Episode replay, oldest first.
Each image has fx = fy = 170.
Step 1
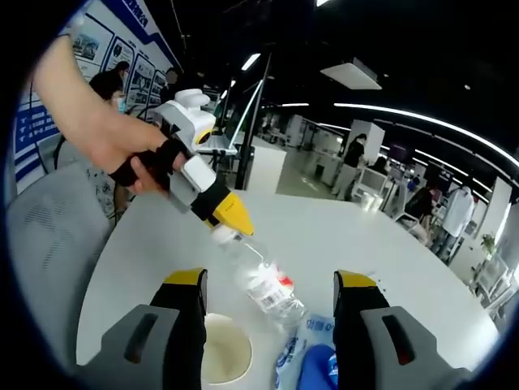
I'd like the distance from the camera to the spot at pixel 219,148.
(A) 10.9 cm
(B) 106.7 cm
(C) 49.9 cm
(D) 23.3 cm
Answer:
(C) 49.9 cm
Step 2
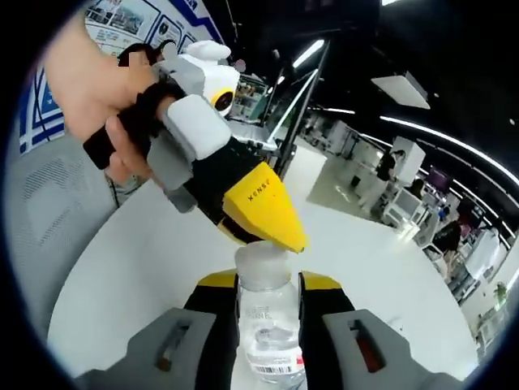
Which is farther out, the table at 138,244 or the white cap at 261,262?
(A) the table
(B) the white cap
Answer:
(A) the table
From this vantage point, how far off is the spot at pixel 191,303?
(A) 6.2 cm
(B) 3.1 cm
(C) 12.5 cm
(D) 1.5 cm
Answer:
(A) 6.2 cm
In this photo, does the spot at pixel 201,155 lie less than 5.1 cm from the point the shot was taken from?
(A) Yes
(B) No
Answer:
(B) No
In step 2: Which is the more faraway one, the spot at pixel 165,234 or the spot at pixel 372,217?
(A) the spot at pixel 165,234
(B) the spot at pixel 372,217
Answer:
(B) the spot at pixel 372,217
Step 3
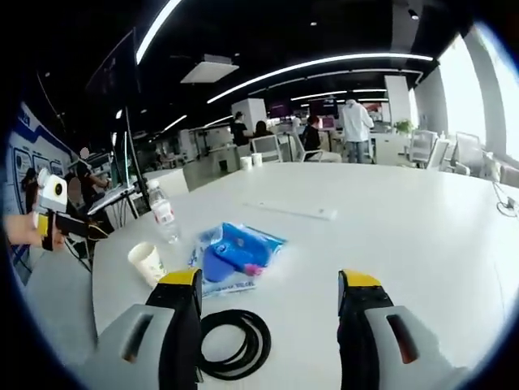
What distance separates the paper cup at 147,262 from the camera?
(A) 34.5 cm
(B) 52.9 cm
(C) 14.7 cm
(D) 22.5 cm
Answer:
(D) 22.5 cm
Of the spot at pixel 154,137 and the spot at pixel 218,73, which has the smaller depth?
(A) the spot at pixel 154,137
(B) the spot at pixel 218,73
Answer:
(B) the spot at pixel 218,73
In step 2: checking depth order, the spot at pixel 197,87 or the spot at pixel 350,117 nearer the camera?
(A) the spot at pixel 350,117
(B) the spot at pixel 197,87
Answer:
(B) the spot at pixel 197,87
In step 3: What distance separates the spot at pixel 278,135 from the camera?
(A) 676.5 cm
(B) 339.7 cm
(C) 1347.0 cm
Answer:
(B) 339.7 cm
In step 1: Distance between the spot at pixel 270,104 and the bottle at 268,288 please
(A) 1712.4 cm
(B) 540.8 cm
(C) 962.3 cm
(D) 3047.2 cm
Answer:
(B) 540.8 cm
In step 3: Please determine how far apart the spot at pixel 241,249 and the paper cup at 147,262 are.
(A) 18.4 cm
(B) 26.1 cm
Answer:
(A) 18.4 cm
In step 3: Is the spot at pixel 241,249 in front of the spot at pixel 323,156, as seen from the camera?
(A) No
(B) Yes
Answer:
(B) Yes
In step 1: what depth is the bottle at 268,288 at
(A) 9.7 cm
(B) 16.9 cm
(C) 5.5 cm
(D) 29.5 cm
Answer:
(B) 16.9 cm
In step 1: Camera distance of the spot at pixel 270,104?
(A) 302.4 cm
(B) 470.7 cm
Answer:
(B) 470.7 cm
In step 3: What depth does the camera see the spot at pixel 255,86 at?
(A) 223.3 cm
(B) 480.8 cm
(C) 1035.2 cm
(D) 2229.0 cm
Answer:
(B) 480.8 cm
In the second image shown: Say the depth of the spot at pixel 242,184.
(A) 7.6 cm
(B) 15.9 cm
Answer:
(A) 7.6 cm
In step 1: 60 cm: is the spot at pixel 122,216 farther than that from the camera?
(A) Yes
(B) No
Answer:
(B) No
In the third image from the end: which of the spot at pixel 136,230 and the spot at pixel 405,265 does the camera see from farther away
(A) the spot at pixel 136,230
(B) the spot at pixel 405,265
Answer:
(B) the spot at pixel 405,265
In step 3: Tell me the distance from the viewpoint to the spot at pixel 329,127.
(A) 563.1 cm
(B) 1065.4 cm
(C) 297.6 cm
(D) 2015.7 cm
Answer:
(C) 297.6 cm
